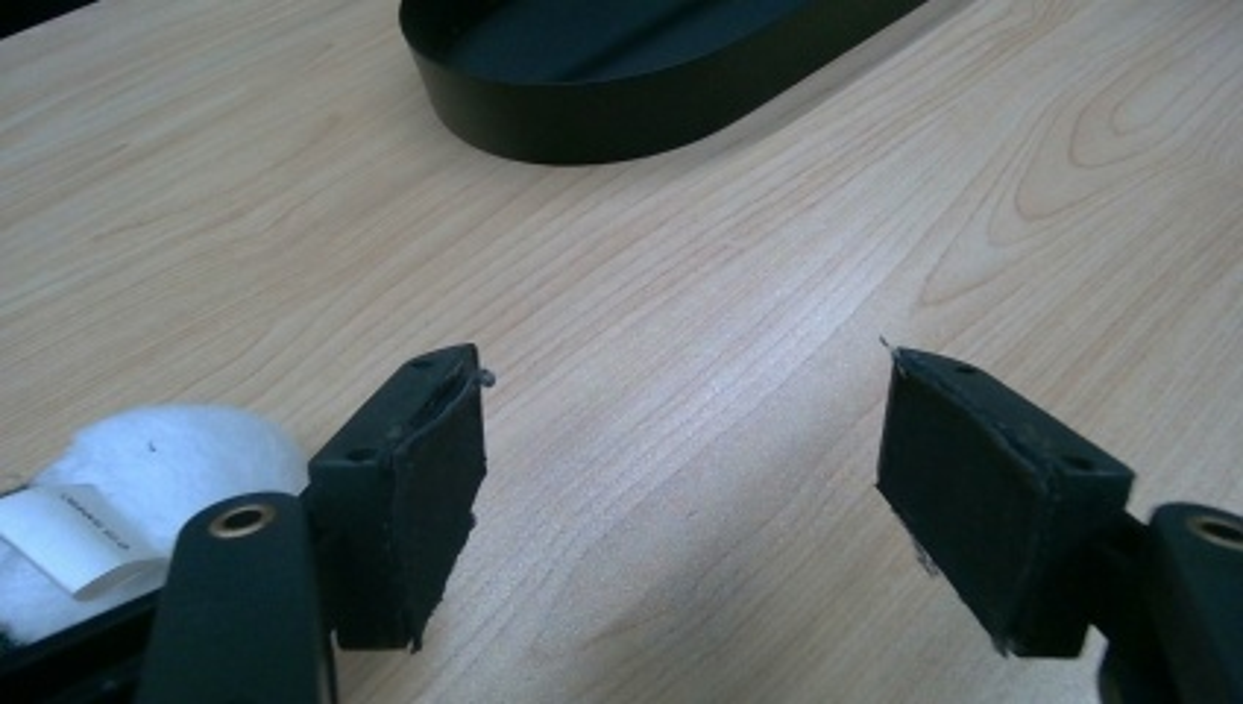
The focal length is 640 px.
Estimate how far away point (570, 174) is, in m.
0.218
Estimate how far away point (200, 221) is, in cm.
22.9
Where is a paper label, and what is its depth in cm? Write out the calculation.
Pixel: (65, 535)
Opposite edges: (45, 570), (107, 504)
Size in the image = √((107 − 45)² + (570 − 504)²) = 91 px
True size ≈ 1.2 cm
Depth = focal length × true size ÷ size in the image = 640 × 1.2 ÷ 91 = 8.4 cm
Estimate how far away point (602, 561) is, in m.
0.139
